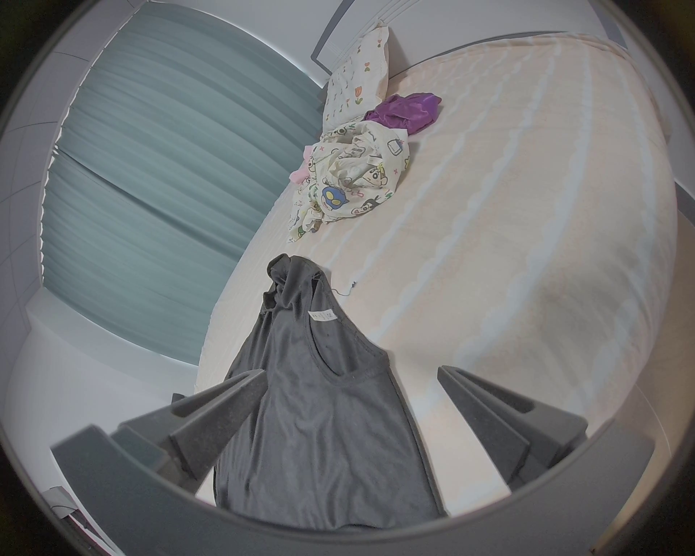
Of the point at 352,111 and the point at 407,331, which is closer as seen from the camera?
the point at 407,331

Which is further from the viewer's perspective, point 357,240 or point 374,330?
point 357,240

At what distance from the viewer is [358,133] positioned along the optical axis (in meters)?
0.26

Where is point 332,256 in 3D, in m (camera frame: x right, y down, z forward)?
(-0.023, -0.035, 0.300)

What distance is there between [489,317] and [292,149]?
5.615 feet

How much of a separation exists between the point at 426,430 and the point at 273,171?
1.71m

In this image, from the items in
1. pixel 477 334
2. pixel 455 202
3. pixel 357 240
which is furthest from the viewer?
pixel 357 240

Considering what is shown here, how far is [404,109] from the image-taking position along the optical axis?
272mm

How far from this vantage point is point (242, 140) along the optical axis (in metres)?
1.13

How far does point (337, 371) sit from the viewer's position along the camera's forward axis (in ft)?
0.63

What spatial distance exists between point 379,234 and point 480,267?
0.14m

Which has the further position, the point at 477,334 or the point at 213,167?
the point at 213,167

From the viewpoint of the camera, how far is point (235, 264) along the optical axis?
5.215 feet

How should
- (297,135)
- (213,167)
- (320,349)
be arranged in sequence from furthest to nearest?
(297,135)
(213,167)
(320,349)

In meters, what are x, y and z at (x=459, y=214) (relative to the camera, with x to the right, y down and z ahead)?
(0.111, -0.063, 0.162)

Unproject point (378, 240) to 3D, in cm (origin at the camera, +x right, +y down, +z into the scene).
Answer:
(4.1, -4.9, 23.8)

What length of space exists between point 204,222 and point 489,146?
180.8cm

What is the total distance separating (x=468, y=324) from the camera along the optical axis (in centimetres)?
12.1

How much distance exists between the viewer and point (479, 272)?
5.09 inches

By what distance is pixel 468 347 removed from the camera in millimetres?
114

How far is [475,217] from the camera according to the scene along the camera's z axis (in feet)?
0.49

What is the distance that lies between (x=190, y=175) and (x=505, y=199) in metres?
1.82

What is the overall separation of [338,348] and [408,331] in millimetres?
83
